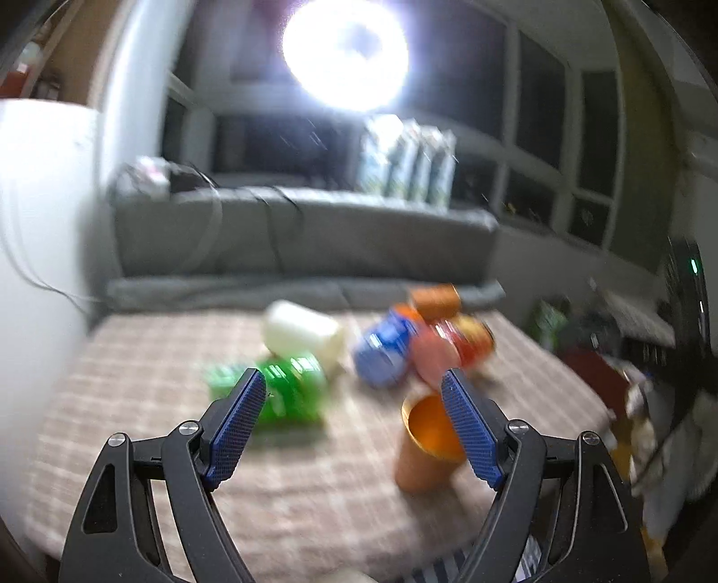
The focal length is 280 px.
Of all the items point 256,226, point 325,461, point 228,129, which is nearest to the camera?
point 325,461

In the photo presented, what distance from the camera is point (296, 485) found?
0.658ft

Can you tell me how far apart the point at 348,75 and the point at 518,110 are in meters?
1.41

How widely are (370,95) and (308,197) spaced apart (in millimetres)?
281

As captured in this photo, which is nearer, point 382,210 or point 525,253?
point 382,210

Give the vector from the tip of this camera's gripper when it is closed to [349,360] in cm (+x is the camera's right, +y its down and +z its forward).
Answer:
(-0.6, 5.3, 25.5)

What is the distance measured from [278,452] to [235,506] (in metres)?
0.07

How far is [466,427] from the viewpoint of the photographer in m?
0.09

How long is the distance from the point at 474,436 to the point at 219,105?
132.6 cm

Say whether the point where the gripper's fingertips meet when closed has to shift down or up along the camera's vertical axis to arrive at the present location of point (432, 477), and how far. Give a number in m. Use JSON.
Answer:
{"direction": "down", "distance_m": 0.110}

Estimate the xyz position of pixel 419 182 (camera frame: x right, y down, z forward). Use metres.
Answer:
(0.173, -0.305, 0.669)

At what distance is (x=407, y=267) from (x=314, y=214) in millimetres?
220

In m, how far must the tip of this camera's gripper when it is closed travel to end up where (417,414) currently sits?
0.11

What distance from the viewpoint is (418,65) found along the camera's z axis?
3.246 ft

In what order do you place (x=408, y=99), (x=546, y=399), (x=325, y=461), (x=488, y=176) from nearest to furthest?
(x=325, y=461), (x=546, y=399), (x=408, y=99), (x=488, y=176)

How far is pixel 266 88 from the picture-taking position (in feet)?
2.92

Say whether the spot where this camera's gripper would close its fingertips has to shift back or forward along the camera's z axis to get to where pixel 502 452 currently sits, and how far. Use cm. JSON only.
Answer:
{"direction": "back", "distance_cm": 6.5}

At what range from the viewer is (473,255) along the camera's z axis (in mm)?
595

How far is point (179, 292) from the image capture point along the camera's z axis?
414mm

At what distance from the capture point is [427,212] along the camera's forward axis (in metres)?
0.53

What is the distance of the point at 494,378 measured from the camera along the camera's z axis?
37.0 centimetres

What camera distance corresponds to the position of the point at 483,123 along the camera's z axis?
1.20m

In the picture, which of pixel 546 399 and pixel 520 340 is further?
pixel 520 340

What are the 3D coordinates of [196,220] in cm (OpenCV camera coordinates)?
(-27.7, -13.7, 41.7)

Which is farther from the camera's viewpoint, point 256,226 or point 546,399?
point 256,226

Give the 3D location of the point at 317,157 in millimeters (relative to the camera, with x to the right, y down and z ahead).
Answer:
(-163, -638, 1130)

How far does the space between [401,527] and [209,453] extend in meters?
0.20
